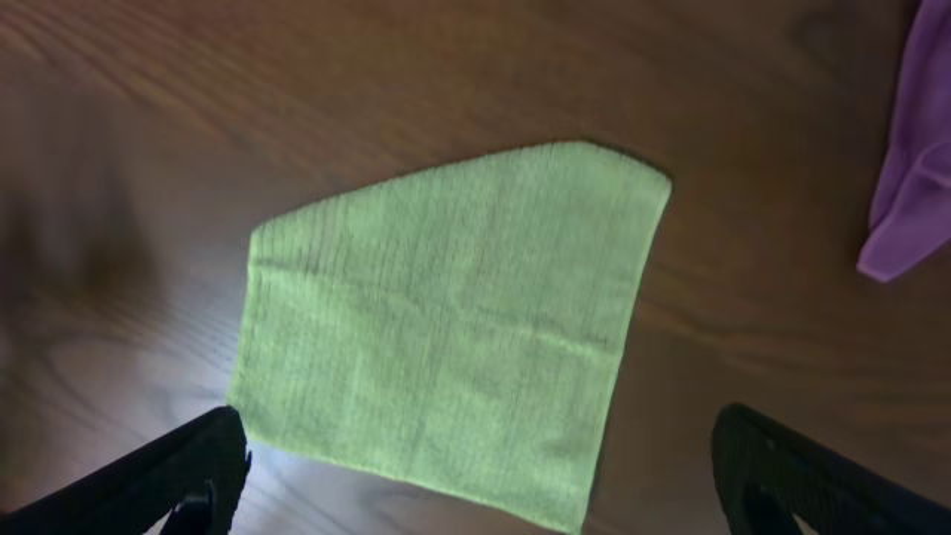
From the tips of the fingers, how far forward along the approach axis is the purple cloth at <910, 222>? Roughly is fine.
Something like 27 centimeters.
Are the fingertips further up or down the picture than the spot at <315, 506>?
The fingertips are further up in the picture.
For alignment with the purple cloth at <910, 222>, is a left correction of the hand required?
No
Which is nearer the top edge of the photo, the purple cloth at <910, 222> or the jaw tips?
The purple cloth at <910, 222> is closer to the top edge than the jaw tips.
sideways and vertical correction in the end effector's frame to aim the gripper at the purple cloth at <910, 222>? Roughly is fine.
The gripper should go 33 centimeters right and 5 centimeters down.
